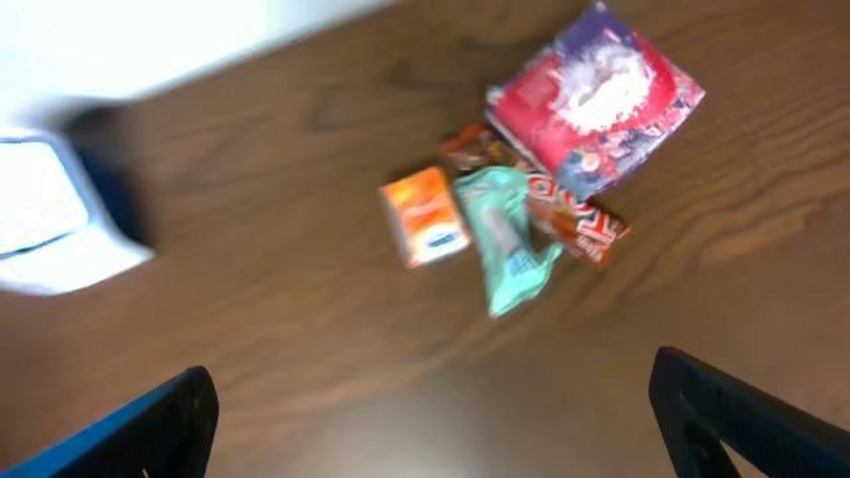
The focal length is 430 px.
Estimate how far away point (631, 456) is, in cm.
35.4
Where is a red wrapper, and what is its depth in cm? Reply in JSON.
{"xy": [583, 218], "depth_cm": 35.7}
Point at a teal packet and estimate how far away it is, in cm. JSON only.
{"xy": [505, 239], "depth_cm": 34.9}
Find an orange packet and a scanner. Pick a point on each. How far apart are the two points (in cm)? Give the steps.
Orange packet: pixel (425, 217), depth ≈ 36.8 cm
Scanner: pixel (53, 211), depth ≈ 33.3 cm
Offset in the image plane ≈ 29.1 cm
Depth offset = 36.8 - 33.3 = 3.5 cm
Total distance = √(offset in the image plane² + depth offset²) = √(29.1² + 3.5²) = 29.3 cm
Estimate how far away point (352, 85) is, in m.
0.423
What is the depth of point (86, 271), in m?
0.379
